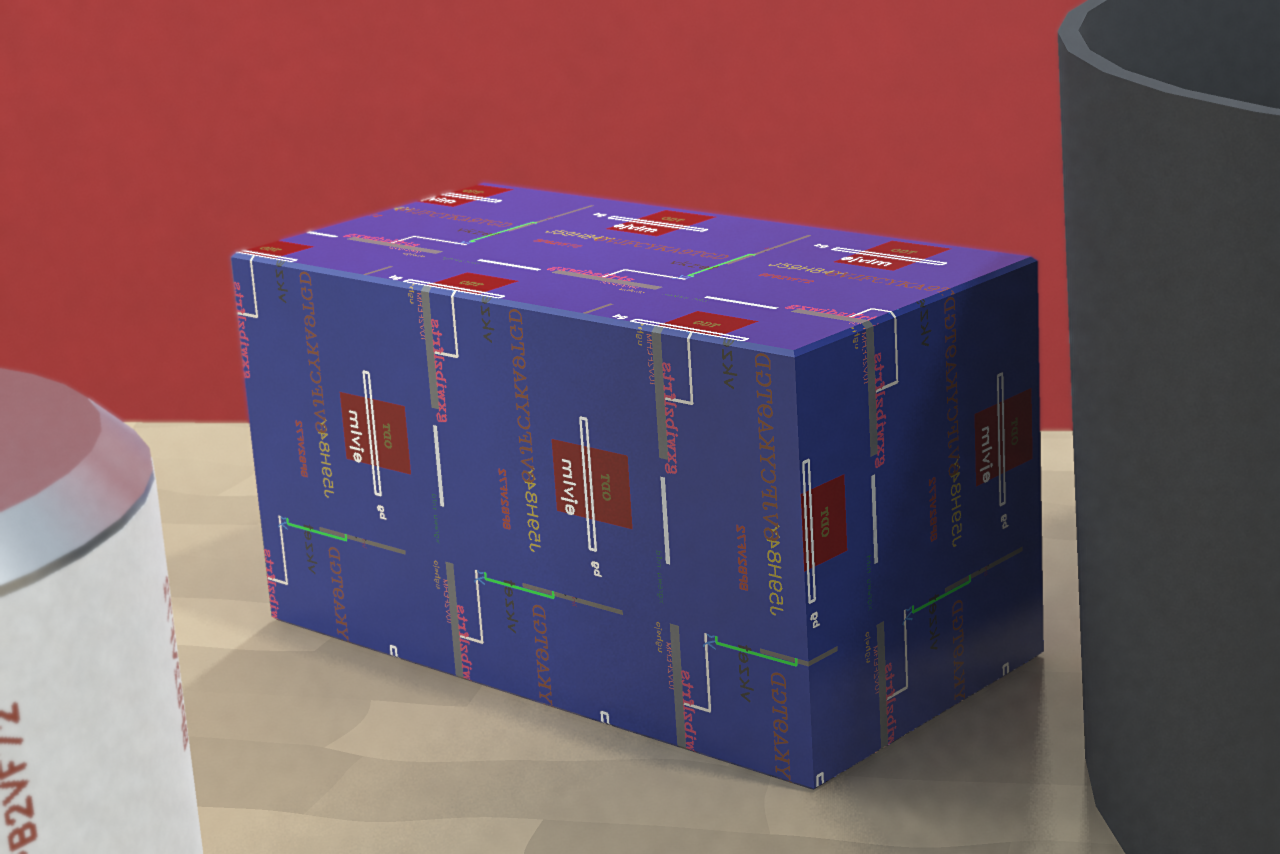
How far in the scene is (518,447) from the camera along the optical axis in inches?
16.41

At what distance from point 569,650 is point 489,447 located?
36mm

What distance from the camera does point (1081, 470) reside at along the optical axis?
37.0 cm

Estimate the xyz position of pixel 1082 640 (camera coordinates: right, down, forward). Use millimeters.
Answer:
(68, 33, 389)

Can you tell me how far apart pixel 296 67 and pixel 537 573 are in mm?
2450

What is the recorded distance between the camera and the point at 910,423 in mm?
396

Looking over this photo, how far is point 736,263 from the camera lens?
424 millimetres

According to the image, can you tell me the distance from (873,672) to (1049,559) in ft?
0.305

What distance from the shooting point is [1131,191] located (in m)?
0.329

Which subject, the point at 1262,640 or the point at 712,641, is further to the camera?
the point at 712,641

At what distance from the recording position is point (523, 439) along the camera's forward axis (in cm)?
41.6

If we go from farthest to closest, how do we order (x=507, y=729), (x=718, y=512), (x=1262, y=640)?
(x=507, y=729)
(x=718, y=512)
(x=1262, y=640)

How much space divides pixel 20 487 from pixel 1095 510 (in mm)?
193

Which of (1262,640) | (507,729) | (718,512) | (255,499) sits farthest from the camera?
(255,499)

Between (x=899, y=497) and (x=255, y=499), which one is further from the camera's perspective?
(x=255, y=499)

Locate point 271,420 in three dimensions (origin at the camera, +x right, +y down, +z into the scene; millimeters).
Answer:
(-67, -1, 460)

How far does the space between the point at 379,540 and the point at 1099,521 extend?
142 millimetres

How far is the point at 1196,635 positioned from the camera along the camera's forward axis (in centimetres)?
33.4

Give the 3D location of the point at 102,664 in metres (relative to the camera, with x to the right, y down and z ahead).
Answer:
(-0.045, 0.020, 0.210)

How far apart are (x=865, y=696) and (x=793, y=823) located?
1.05 inches

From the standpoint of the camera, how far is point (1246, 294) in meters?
0.309

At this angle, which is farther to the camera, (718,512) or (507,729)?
(507,729)

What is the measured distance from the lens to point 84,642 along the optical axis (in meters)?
0.207
